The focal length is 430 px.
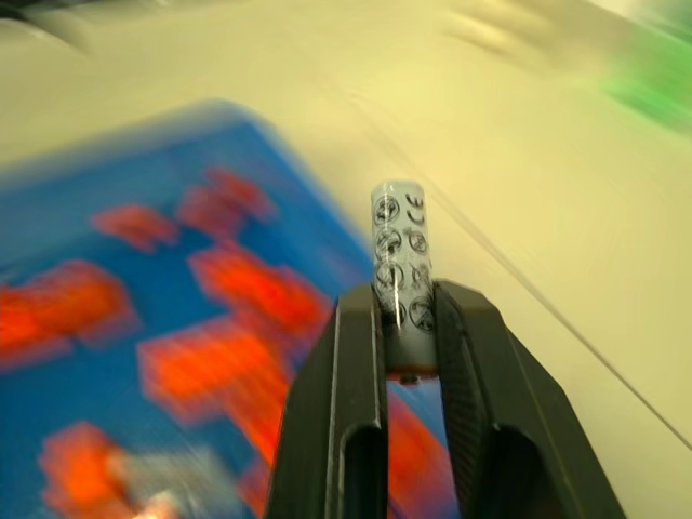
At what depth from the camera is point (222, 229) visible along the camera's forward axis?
0.254 m

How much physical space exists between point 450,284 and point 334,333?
0.093ft

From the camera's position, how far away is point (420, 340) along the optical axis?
87 mm

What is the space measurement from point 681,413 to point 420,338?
0.204 m

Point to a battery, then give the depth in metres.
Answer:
(401,254), 0.097 metres

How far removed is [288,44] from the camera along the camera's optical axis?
0.457 meters

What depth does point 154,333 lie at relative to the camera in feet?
0.699

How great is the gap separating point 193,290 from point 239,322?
0.114 feet

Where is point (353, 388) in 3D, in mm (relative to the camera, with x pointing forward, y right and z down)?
(62, 2, 19)

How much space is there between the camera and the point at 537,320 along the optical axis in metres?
0.243

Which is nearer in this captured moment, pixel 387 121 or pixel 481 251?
pixel 481 251

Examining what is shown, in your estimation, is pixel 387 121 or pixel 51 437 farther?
pixel 387 121

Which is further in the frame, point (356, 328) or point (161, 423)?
point (161, 423)

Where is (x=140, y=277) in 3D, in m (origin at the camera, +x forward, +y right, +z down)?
(0.235, -0.111, 0.010)

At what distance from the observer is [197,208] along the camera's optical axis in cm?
26.5

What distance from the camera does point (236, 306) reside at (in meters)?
0.221

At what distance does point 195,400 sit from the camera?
0.627ft
